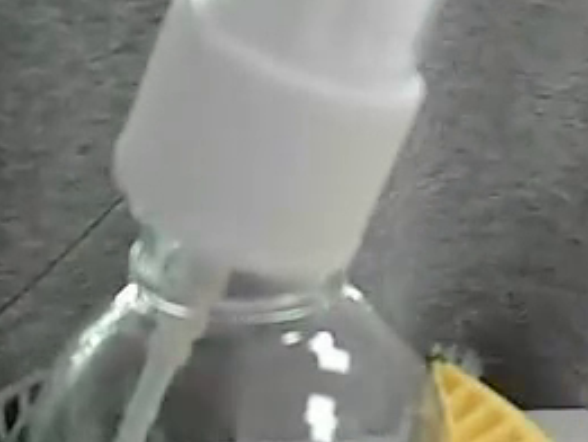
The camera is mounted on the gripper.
(1) how about the spot at <566, 86>, is it farther than 700 mm from the camera
Write 1 for yes and 0 for no.
Solution: 0
(2) Given 200 mm, is the spot at <77, 434> nearer the camera than that? Write 1 for yes and 0 for no.
Solution: 1
(3) hey which is further back, the spot at <50, 89> or the spot at <271, 138>
Solution: spot at <50, 89>
(4) Out of the spot at <143, 14> and the spot at <361, 120>, which is closer in?
Solution: spot at <361, 120>
